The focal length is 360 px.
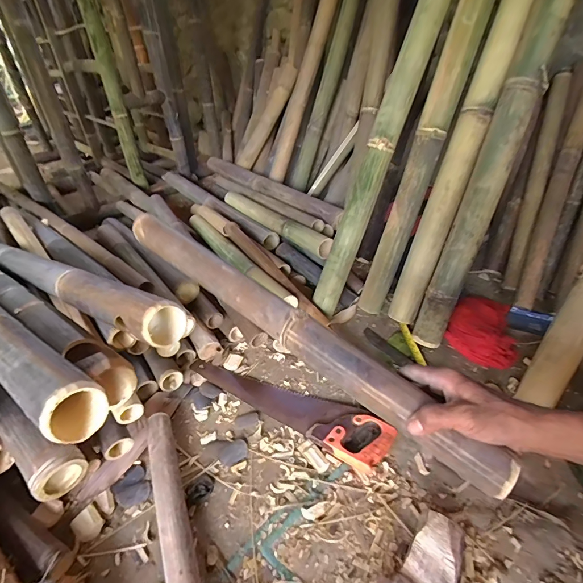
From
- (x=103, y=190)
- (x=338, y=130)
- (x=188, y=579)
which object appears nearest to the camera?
(x=188, y=579)

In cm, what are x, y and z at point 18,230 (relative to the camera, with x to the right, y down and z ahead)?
(-84.8, -19.0, 110.9)

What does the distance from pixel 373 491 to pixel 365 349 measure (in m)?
0.35

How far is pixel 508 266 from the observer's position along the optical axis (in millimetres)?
1062

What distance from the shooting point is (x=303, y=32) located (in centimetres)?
178.0

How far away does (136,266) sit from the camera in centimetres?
103.5

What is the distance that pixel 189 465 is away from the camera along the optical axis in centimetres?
71.0

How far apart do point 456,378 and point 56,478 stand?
645mm

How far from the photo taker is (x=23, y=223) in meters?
1.14

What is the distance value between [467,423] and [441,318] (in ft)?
1.78

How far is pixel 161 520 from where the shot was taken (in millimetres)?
594

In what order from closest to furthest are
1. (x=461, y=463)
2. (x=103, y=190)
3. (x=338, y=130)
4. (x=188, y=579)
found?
1. (x=461, y=463)
2. (x=188, y=579)
3. (x=338, y=130)
4. (x=103, y=190)

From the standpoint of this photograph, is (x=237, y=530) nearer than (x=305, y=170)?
Yes

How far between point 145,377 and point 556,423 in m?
0.77

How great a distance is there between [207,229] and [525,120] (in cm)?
94.8

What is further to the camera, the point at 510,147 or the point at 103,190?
the point at 103,190

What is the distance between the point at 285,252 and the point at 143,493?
72.4cm

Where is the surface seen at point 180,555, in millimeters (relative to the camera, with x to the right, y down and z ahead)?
(-170, 406, 549)

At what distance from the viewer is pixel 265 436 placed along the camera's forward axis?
29.71 inches

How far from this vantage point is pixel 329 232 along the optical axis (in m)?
1.18

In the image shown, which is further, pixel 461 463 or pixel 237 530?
pixel 237 530

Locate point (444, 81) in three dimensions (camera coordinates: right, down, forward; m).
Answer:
(0.352, -0.485, 0.825)

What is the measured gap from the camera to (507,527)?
592mm
